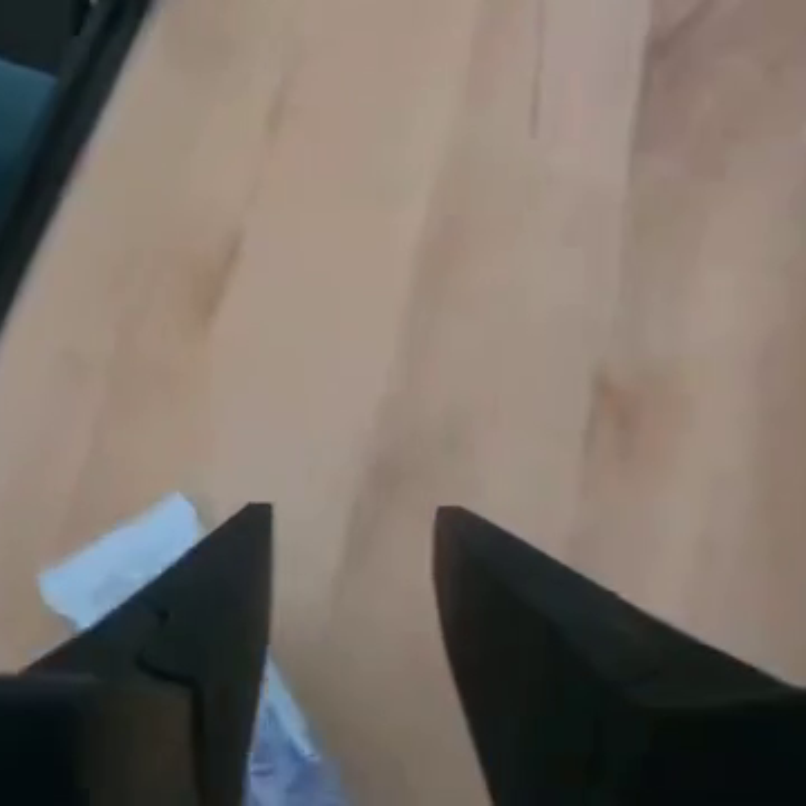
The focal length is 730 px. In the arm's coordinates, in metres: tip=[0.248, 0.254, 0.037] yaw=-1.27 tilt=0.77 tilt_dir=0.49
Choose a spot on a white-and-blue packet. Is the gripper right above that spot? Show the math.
White-and-blue packet: at (122, 558)
Where the gripper would land: (390, 583)
Offset right in the image ~ -0.060 m
Offset up in the image ~ 0.006 m
Image right, in the arm's axes = (cos(yaw), sin(yaw)) = (cos(-1.27), sin(-1.27)) = (0.296, -0.955)
Image up, in the arm's axes = (-sin(yaw), cos(yaw)) = (0.955, 0.296)
Move = offset right * image right + offset up * image up = -0.060 * (0.296, -0.955) + 0.006 * (0.955, 0.296) = (-0.012, 0.059) m
Target = tip + move = (0.248, 0.254) + (-0.012, 0.059) = (0.236, 0.313) m
Distance to move = sqrt((-0.012)**2 + 0.059**2) = 0.060 m
Lined up (within 0.02 m)? 0.060 >= 0.02, so no
